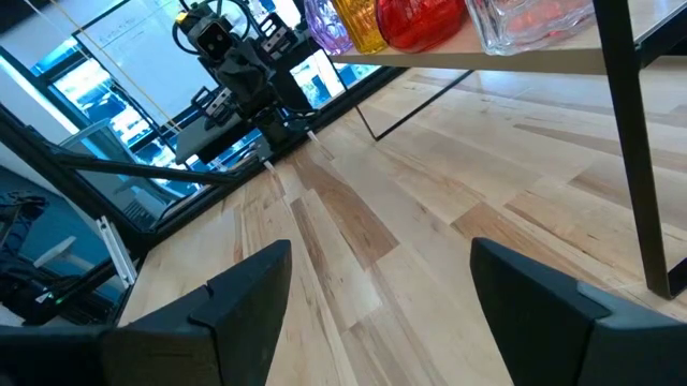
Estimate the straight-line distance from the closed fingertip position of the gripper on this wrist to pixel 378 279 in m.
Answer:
0.212

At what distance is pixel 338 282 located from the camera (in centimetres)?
33.6

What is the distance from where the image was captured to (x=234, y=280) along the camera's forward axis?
2.99 inches

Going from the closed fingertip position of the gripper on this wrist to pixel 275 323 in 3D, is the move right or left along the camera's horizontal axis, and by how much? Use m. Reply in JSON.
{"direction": "left", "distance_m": 0.030}

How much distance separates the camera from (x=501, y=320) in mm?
88

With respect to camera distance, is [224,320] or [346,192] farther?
[346,192]

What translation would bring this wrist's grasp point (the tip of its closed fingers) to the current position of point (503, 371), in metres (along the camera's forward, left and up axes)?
(0.092, -0.079, -0.085)

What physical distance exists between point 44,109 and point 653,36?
3.720 metres

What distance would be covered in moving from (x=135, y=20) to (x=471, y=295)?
11.169ft

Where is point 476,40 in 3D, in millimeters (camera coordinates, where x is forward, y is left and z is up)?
(208, -76, 93)

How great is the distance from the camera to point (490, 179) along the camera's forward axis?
335 millimetres

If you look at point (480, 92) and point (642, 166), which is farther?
point (480, 92)

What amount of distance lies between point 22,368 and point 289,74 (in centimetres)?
112.2

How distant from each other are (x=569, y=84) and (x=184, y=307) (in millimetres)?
451

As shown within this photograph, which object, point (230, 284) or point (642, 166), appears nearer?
point (230, 284)

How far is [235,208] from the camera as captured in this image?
2.105ft

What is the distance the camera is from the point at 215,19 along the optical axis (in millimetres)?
494

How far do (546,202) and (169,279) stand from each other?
1.770ft

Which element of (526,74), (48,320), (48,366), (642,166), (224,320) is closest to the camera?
(48,366)

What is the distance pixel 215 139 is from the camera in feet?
3.407

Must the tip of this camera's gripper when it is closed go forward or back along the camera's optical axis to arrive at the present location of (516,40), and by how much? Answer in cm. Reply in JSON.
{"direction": "forward", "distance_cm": 6.3}

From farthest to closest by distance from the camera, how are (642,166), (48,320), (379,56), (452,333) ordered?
(48,320) > (379,56) > (452,333) > (642,166)

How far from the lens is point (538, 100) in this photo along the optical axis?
0.398 m

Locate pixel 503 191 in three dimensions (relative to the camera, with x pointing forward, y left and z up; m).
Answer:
(0.314, -0.139, 0.003)

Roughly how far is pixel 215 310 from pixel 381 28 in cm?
24.9

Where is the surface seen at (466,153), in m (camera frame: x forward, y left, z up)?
(0.391, -0.130, 0.046)

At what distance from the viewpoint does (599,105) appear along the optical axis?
33.5 cm
